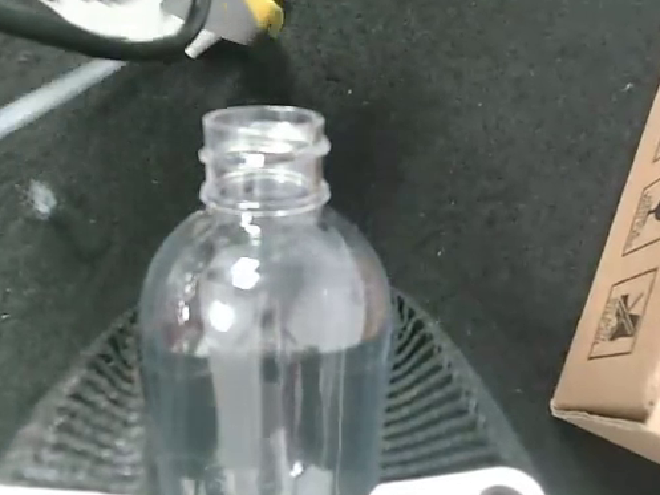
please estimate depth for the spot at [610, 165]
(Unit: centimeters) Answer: That's 19.3 centimeters.
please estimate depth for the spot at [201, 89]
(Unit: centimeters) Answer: That's 19.6 centimeters.
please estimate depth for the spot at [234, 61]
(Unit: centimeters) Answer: That's 19.9 centimeters.
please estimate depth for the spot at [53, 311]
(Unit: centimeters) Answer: That's 17.8 centimeters.
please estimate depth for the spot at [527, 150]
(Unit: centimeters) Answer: That's 19.3 centimeters.
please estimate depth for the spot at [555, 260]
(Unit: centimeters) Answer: That's 18.5 centimeters.
